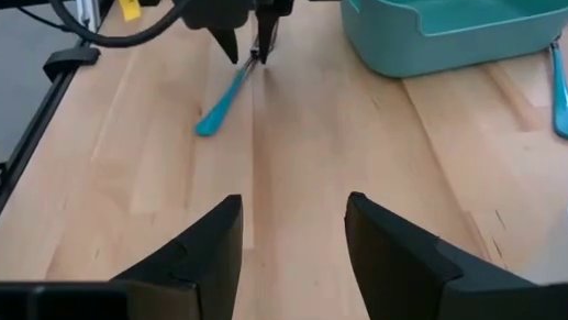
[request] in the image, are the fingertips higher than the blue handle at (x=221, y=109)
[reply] No.
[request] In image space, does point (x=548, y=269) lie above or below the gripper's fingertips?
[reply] Point (x=548, y=269) appears below the gripper's fingertips in the photo.
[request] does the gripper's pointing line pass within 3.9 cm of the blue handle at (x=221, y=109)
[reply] No
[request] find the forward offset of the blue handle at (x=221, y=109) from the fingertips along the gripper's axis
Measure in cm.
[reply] Around 21.5 cm forward.
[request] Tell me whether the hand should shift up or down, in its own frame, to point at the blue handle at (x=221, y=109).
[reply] It's down.
